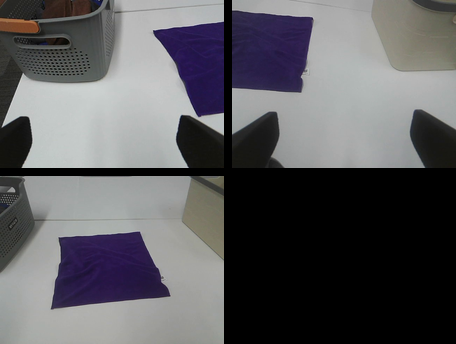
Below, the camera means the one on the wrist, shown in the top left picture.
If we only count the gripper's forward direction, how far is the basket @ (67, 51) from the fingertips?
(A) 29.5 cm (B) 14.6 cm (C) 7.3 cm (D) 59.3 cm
(A) 29.5 cm
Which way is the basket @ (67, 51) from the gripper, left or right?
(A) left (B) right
(A) left
